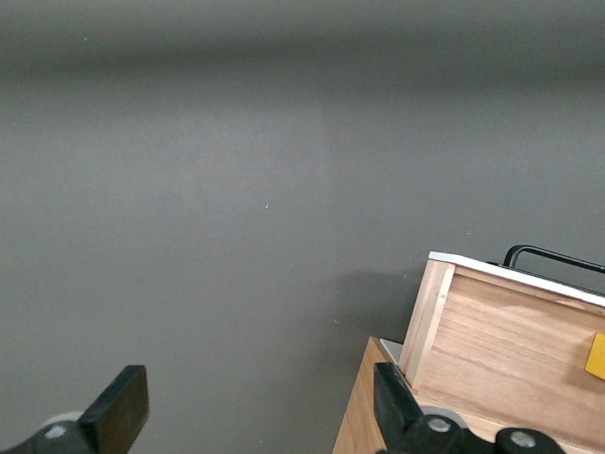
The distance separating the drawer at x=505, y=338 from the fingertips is 0.405 m.
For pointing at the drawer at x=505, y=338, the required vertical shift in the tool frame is down.
